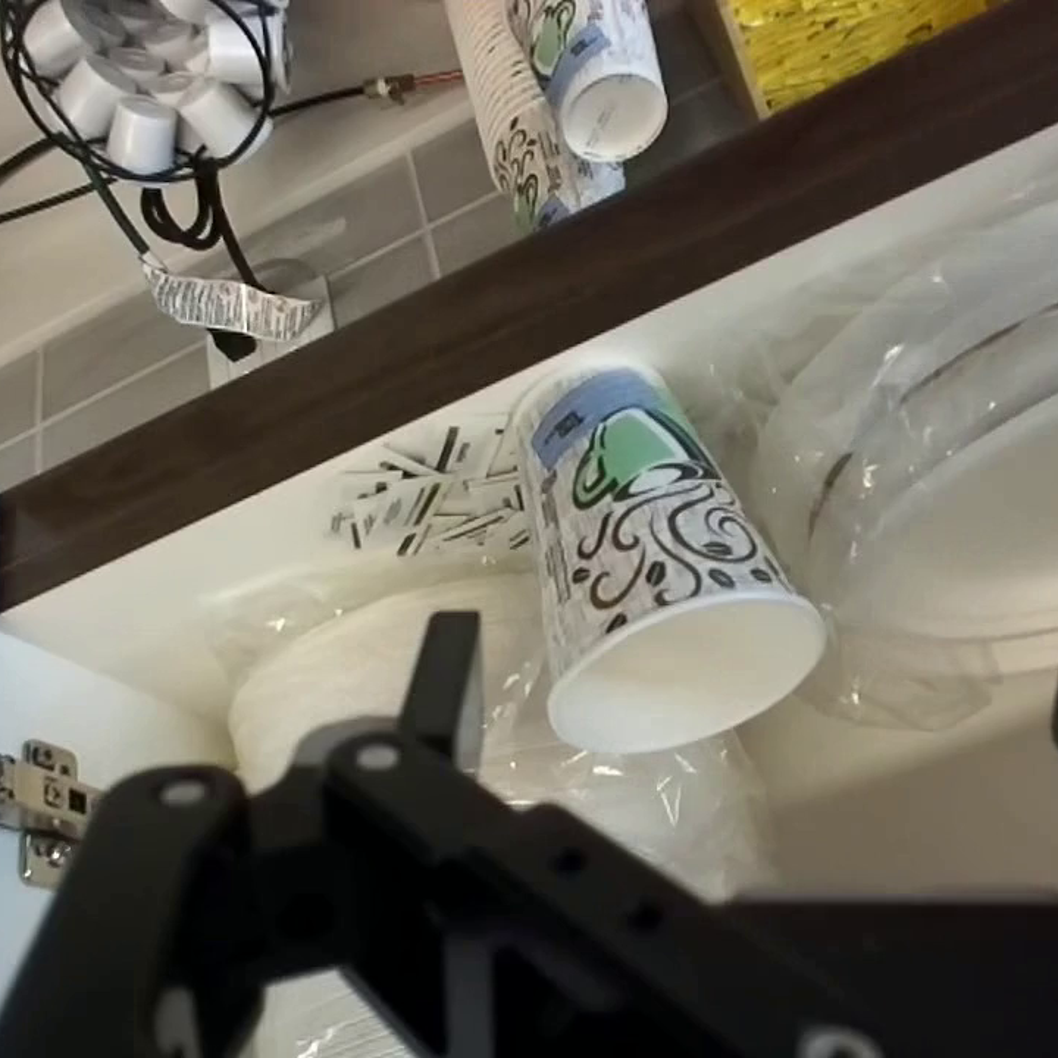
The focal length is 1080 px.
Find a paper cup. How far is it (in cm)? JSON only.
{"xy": [684, 634], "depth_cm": 32.1}
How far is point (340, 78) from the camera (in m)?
0.966
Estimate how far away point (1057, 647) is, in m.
0.493
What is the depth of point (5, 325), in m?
1.025
